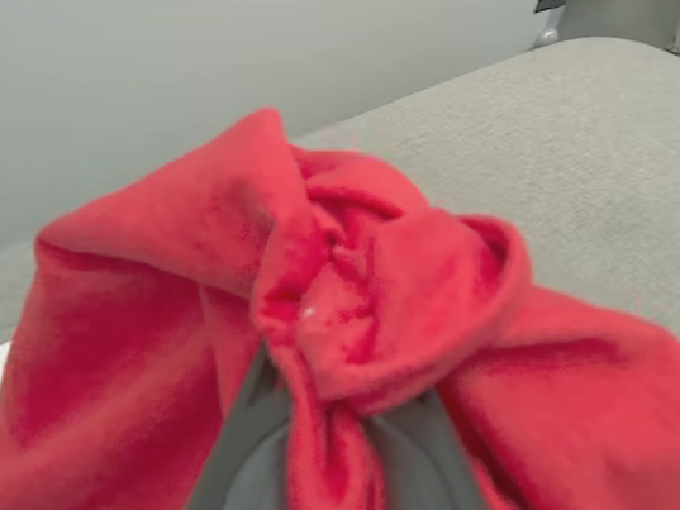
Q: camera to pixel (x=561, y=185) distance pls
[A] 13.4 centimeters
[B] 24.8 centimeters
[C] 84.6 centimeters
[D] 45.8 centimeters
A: [D]
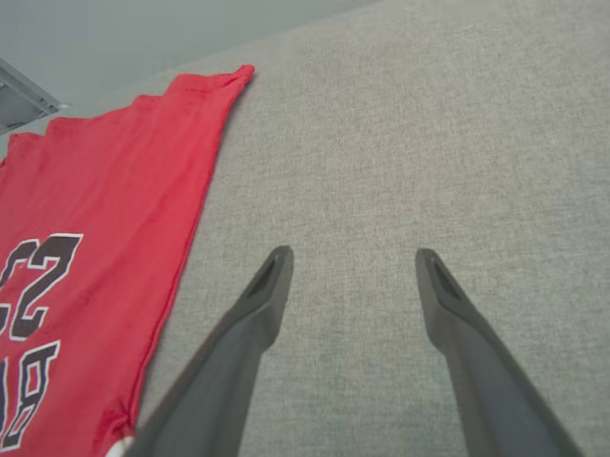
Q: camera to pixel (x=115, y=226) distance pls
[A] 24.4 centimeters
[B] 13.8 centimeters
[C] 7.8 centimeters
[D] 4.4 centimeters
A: [A]
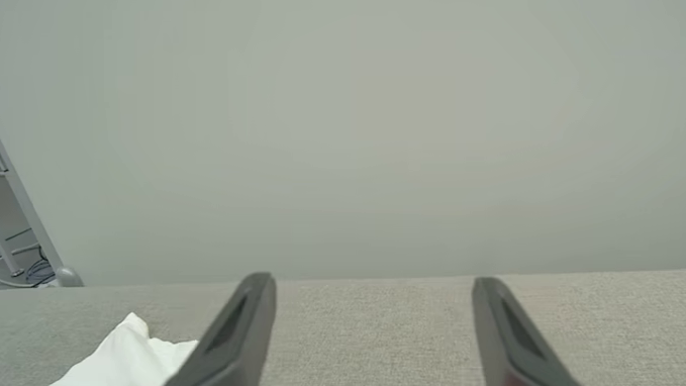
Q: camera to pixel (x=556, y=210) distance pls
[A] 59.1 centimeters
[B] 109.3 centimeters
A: [A]
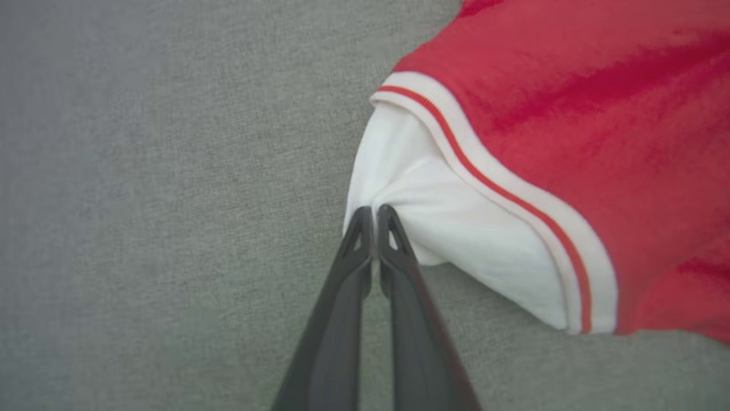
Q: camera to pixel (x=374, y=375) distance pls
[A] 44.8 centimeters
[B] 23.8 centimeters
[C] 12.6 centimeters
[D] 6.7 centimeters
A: [C]
